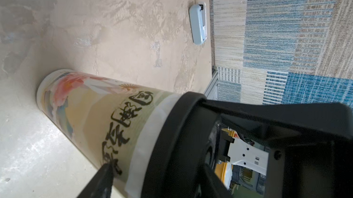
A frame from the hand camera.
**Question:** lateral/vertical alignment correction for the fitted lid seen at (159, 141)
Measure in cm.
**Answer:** 0.1 centimetres right, 2.4 centimetres up

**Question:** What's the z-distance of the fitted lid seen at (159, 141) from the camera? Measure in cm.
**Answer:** 8.4 centimetres

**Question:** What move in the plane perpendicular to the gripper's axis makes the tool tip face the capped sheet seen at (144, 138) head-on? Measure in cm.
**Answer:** 0.7 centimetres left, 2.3 centimetres up

